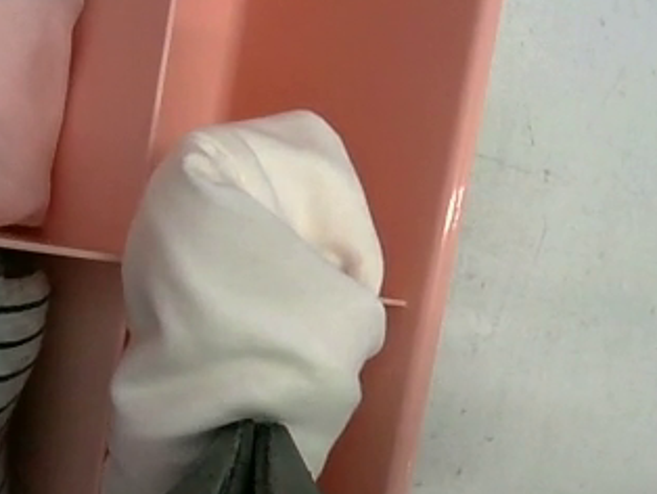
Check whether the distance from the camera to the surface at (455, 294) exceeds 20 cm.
Yes.
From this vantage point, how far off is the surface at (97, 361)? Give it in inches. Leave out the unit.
6.3
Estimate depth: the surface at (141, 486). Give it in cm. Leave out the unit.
13.4
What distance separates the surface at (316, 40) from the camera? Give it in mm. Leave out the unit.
202
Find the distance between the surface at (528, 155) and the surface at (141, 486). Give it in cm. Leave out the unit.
23.2
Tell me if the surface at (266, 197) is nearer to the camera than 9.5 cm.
No.
